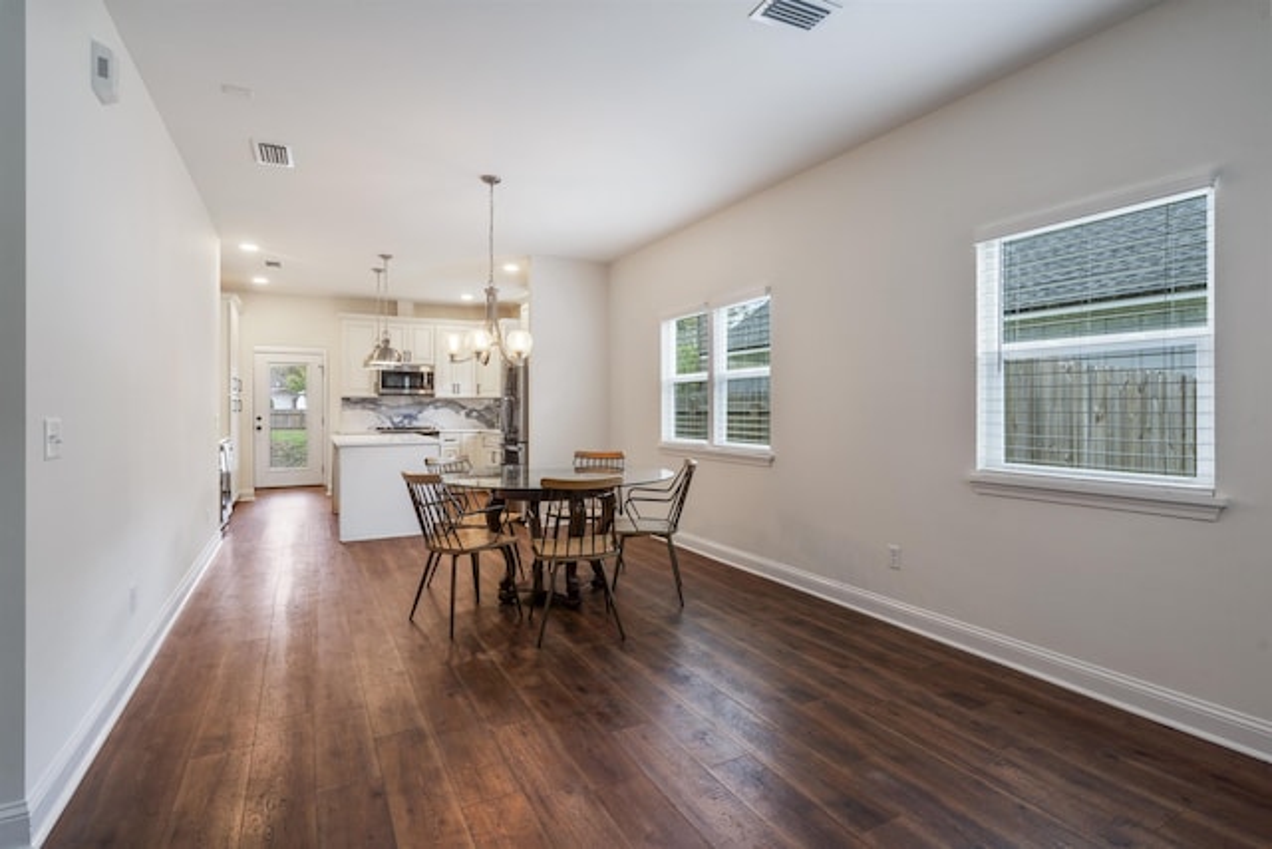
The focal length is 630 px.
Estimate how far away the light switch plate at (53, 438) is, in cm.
195.1
